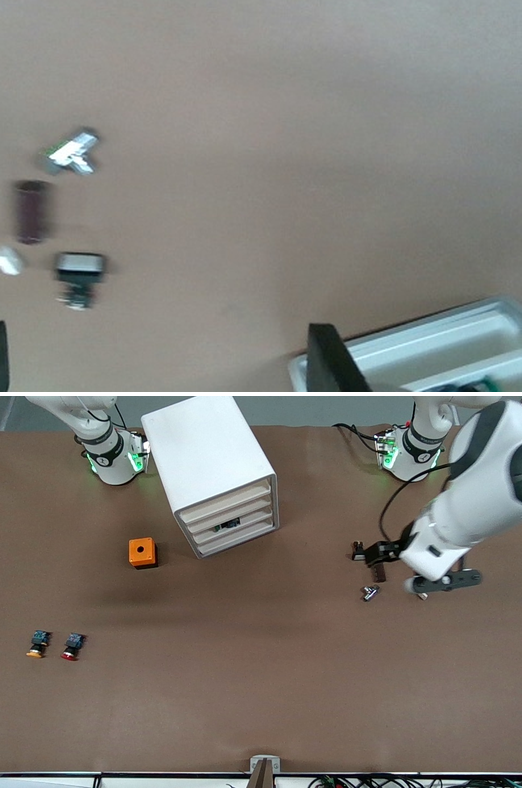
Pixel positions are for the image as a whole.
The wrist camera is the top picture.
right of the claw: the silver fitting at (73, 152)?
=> no
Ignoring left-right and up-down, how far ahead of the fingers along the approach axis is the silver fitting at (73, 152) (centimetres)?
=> 34.8 cm
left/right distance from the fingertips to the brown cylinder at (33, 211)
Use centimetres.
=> left by 14.9 cm
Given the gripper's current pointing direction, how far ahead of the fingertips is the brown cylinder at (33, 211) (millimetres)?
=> 352 mm
